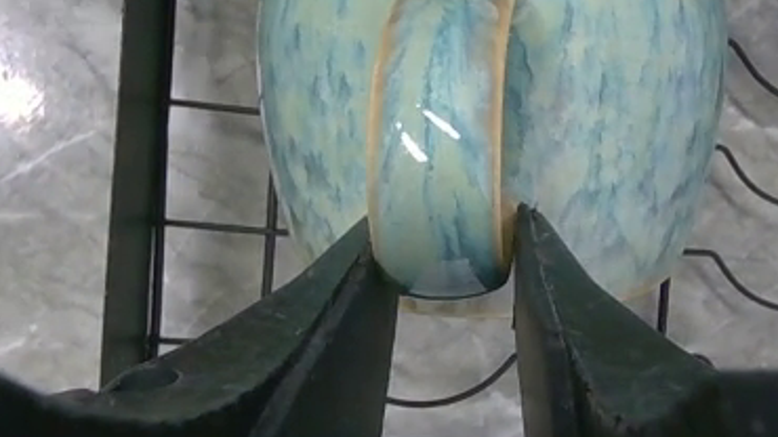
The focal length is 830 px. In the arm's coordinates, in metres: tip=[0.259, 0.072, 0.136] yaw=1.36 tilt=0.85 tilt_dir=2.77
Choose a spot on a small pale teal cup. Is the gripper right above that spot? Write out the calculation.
Small pale teal cup: pixel (488, 38)
Going straight down, the gripper lands at: (453, 230)
Offset right in the picture ≈ 0.002 m
Offset up in the picture ≈ 0.033 m
Picture right, in the arm's axes = (cos(yaw), sin(yaw)) = (cos(1.36), sin(1.36)) = (0.209, 0.978)
Picture up, in the arm's axes = (-sin(yaw), cos(yaw)) = (-0.978, 0.209)
Move = offset right × picture right + offset up × picture up = 0.002 × (0.209, 0.978) + 0.033 × (-0.978, 0.209) = (-0.032, 0.009) m
Goal = tip + move = (0.259, 0.072) + (-0.032, 0.009) = (0.227, 0.081) m
Length of the move = √((-0.032)² + 0.009²) = 0.033 m
Lined up (within 0.02 m)? 0.033 ≥ 0.02, so no
